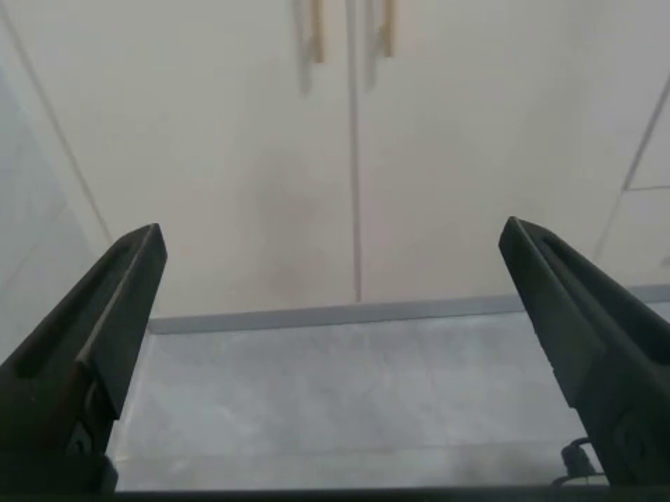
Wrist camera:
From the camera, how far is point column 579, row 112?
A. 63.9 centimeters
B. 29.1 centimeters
A
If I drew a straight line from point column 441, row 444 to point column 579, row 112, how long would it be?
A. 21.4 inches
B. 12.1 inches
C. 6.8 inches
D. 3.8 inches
A
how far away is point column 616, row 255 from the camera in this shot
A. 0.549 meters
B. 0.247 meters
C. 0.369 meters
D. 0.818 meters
D
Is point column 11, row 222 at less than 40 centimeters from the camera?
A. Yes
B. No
B
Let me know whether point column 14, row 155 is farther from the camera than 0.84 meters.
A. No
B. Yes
A
